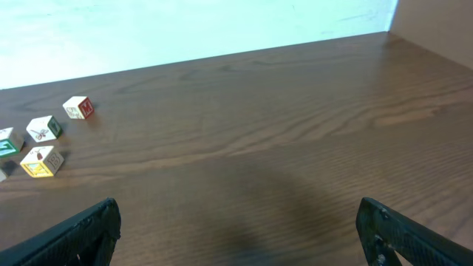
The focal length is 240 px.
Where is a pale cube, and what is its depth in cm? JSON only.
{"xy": [12, 140], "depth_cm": 35.9}
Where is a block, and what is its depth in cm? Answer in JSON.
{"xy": [41, 162], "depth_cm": 31.0}
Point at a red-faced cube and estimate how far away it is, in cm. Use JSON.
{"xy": [77, 106], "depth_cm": 40.7}
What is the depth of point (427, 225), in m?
0.24
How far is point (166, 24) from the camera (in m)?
0.52
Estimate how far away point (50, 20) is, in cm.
46.3
